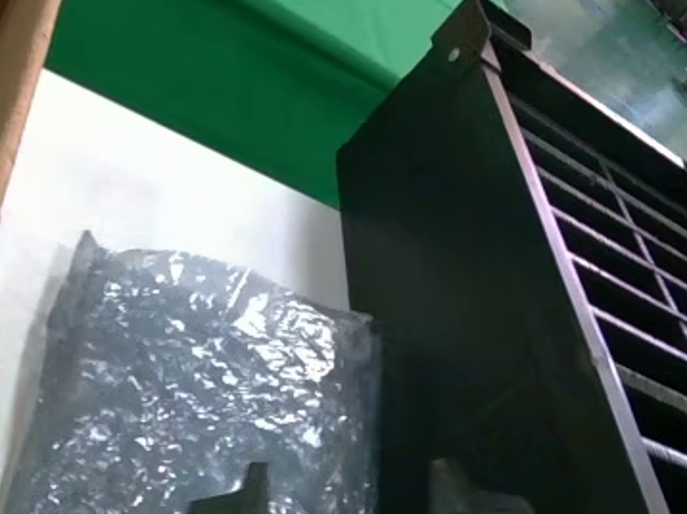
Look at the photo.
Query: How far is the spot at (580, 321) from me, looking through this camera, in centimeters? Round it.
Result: I'd estimate 32 cm.
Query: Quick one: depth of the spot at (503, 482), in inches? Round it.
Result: It's 13 in away.
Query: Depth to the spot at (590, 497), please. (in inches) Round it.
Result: Roughly 11 in.
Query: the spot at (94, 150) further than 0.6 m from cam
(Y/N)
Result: N.
